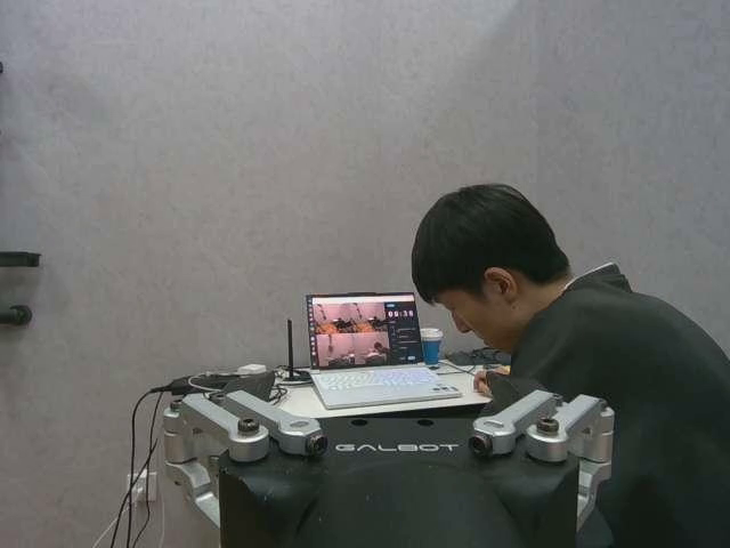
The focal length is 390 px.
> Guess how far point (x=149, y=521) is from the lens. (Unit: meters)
roughly 1.135 meters
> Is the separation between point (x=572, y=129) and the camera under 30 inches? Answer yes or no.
no
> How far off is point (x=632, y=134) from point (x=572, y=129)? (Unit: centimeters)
roughly 24.3 centimeters
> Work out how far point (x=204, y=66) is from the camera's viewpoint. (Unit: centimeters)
roughly 118.2 centimeters
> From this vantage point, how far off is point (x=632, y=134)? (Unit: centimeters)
roughly 110.8 centimeters
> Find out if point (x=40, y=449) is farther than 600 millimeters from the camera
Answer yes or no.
yes
